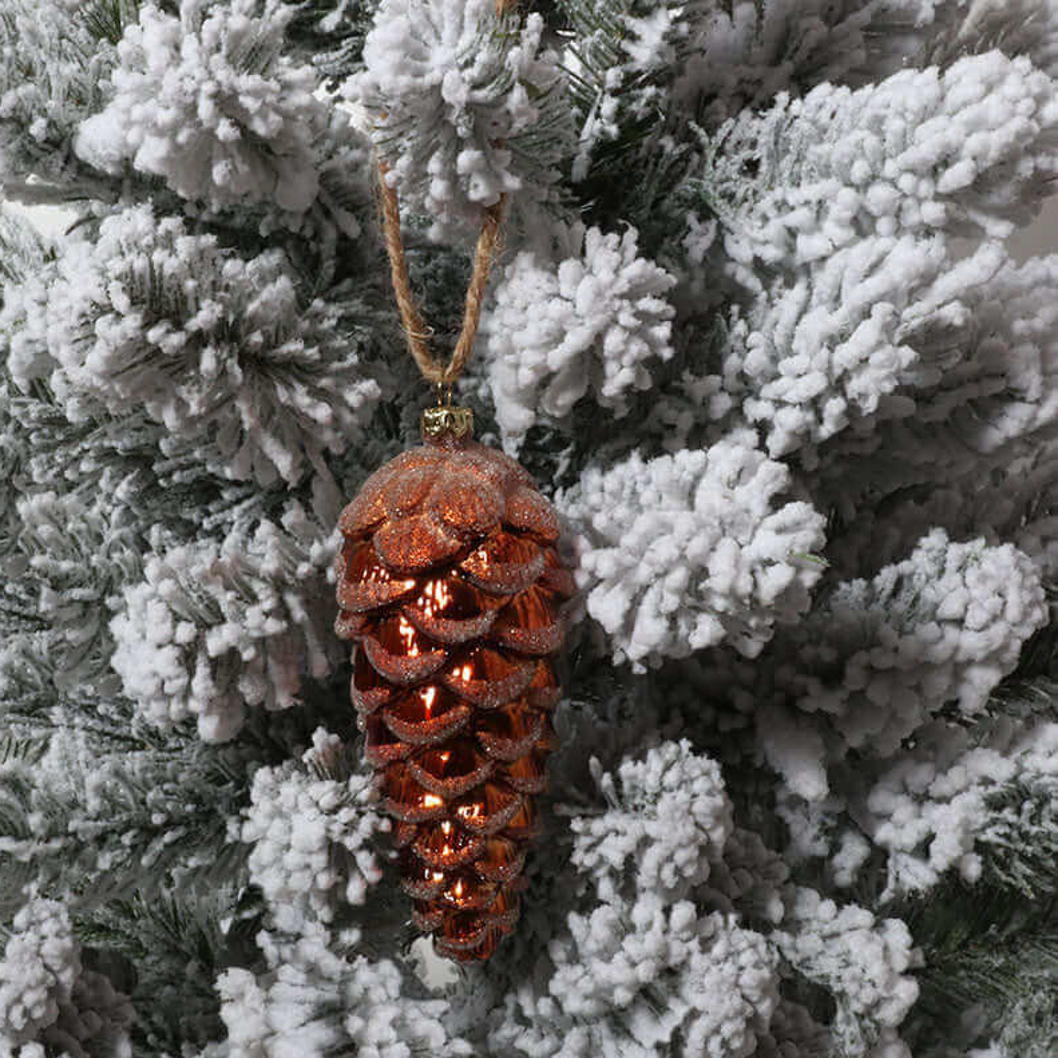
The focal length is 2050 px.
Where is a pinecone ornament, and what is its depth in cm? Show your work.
Location: (456, 672)
Endpoints: (440, 411), (468, 957)
Span in the image = sqrt((468 - 440)**2 + (957 - 411)**2) = 547 px
True span ~ 14.8 cm
Distance = focal length * true span / span in the image = 2050 * 14.8 / 547 = 55.5 cm
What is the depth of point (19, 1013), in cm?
56.8
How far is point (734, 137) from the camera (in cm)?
58.8
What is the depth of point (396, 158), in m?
0.536
